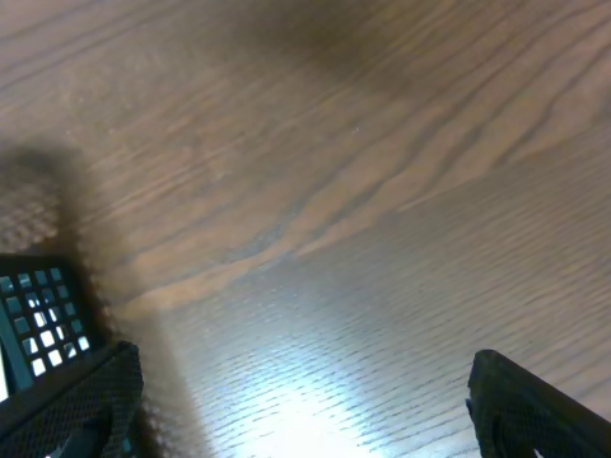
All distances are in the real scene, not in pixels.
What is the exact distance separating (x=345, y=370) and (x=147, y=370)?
5.53 inches

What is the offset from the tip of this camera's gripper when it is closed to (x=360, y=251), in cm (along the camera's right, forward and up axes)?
(3.8, 18.0, 2.0)

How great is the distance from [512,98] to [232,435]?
0.963 feet

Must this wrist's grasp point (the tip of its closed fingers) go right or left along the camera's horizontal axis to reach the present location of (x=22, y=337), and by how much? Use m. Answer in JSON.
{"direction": "left", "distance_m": 0.150}

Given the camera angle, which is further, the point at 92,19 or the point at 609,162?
the point at 92,19

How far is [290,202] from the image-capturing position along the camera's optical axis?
278 mm

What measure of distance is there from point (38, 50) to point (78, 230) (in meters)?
0.13

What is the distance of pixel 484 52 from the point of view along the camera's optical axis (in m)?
0.26

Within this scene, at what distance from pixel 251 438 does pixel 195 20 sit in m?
0.29

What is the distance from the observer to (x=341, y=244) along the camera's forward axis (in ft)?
0.91

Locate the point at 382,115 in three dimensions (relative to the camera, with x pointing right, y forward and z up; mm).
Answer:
(50, 270, 75)

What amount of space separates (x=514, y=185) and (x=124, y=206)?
26.3 cm

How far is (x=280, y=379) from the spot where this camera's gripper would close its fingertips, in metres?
0.20

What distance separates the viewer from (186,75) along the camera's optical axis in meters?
0.28

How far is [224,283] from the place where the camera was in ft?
0.93

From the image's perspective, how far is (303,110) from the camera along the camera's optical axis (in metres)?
0.28

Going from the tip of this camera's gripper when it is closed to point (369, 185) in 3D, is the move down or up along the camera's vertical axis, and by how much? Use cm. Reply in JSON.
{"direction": "up", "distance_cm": 6.3}

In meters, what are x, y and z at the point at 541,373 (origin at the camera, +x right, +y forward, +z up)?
(0.153, 0.266, -0.093)

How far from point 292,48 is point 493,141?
0.474 feet

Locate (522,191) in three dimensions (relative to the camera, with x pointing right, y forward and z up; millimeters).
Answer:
(139, 263, 24)

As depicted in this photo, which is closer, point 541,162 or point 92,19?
point 541,162

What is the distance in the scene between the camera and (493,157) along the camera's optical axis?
0.868 feet

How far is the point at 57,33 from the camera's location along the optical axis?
29.0cm

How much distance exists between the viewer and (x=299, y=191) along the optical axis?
277mm
